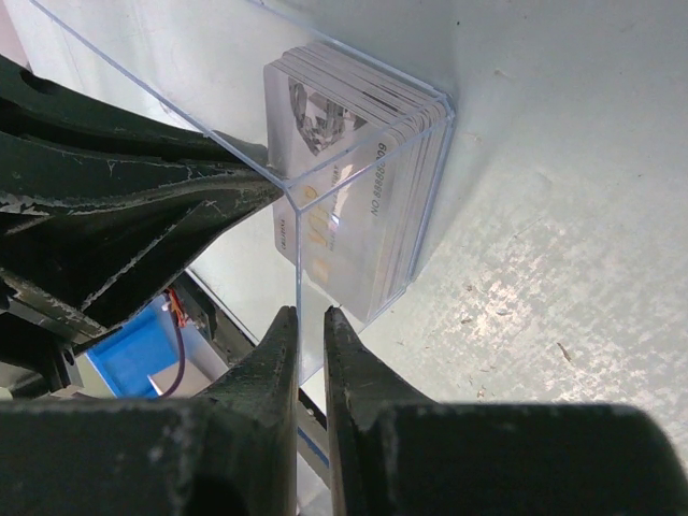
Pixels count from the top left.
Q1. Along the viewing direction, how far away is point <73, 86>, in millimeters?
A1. 414 millimeters from the camera.

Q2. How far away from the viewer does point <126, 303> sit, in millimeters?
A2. Maybe 150 millimeters.

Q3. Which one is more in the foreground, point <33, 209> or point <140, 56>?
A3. That's point <33, 209>.

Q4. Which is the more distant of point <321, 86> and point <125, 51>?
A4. The more distant is point <125, 51>.

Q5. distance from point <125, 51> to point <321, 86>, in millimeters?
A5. 210 millimeters or so.

